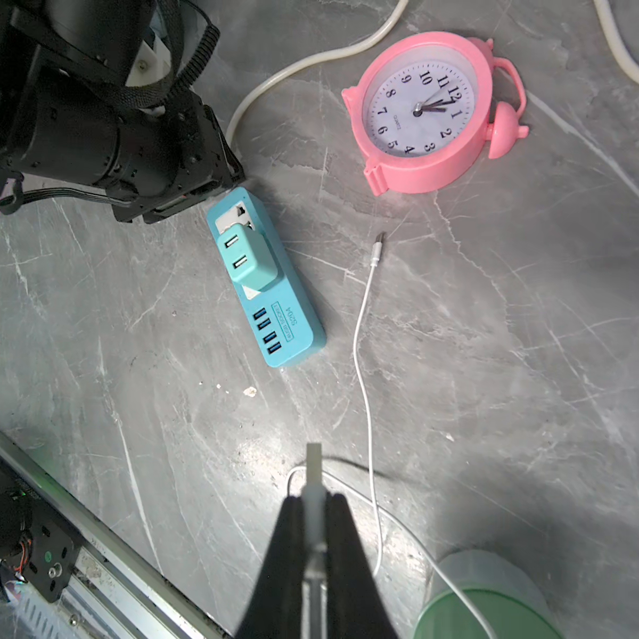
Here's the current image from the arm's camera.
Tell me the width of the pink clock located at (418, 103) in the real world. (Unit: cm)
Maybe 13.6 cm.
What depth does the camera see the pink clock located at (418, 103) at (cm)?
Around 27.5 cm.
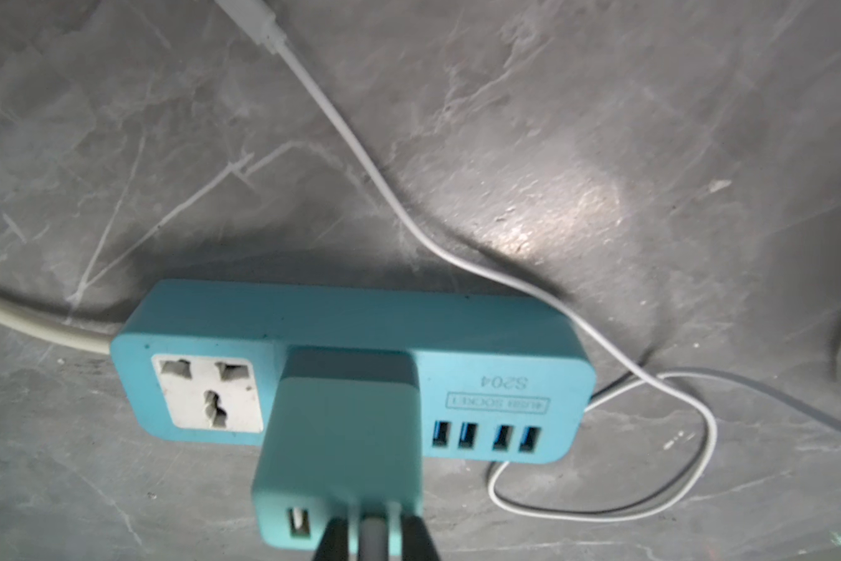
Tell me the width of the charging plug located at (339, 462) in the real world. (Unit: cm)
Maybe 3.8 cm.
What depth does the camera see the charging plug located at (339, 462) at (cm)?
Around 9.8 cm.
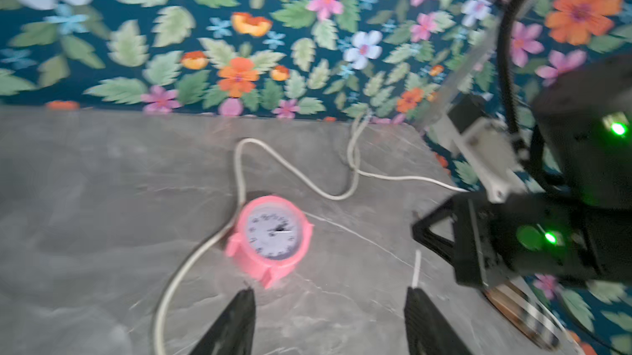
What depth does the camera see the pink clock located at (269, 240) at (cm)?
Around 38.2 cm.
